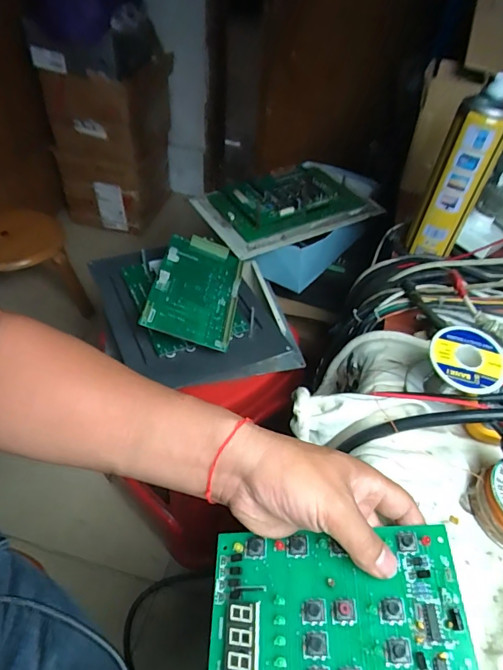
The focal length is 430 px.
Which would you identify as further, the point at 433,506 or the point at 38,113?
the point at 38,113

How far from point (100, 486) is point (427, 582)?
857mm

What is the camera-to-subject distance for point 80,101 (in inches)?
50.44

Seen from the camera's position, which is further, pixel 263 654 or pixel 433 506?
pixel 433 506

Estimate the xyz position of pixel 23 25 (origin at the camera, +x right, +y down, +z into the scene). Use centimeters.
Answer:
(-58.6, -79.5, 118.4)

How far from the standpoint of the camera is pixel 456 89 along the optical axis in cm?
60.0

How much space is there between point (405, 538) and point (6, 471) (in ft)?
2.964

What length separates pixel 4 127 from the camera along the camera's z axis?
53.19 inches

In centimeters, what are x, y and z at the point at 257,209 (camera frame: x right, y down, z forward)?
(1.1, -22.1, 77.6)

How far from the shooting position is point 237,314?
2.132 feet

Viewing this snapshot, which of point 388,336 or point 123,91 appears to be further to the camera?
point 123,91

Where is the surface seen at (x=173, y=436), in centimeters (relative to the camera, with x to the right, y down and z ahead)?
(-5.2, 6.8, 28.7)

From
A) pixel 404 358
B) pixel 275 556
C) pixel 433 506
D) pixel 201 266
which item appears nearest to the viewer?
pixel 275 556

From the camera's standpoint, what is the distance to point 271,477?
266 millimetres

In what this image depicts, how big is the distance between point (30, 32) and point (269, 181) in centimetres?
85.3

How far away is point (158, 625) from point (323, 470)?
2.412 feet

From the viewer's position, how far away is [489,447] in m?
0.372

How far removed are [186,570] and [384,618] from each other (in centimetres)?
75.6

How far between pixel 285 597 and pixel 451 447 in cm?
19.3

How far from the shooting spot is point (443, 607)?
25.2 cm

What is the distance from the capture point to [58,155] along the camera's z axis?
1416 mm

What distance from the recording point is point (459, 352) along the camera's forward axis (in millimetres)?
364

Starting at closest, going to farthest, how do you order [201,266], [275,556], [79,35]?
[275,556] → [201,266] → [79,35]
